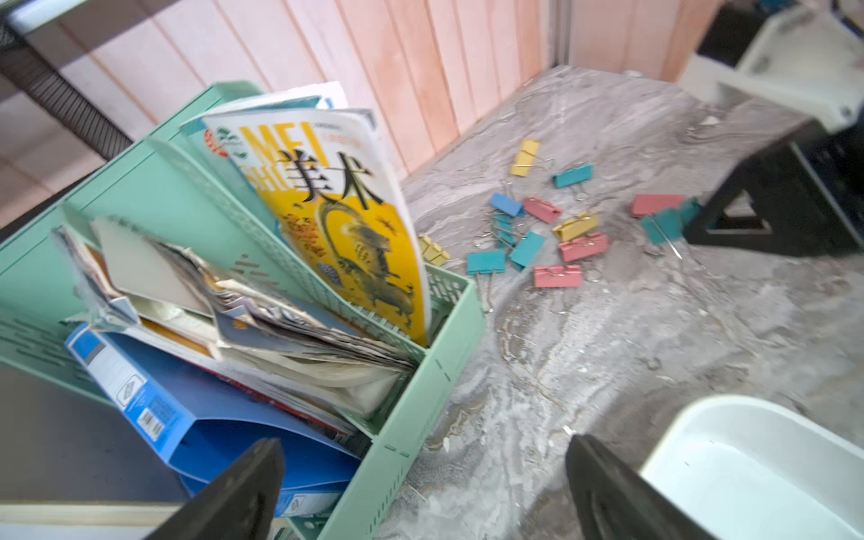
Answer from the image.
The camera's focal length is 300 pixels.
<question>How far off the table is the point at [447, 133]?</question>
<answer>0.0 centimeters</answer>
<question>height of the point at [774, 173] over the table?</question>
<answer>17.2 centimeters</answer>
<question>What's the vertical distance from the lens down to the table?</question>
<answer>33.5 centimeters</answer>
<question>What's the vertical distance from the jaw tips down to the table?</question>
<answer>23.3 centimeters</answer>
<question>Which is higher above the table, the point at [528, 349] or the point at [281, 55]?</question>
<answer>The point at [281, 55]</answer>
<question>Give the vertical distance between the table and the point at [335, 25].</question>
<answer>23.0 centimeters</answer>
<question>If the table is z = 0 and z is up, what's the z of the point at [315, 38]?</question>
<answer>23.0 centimeters</answer>
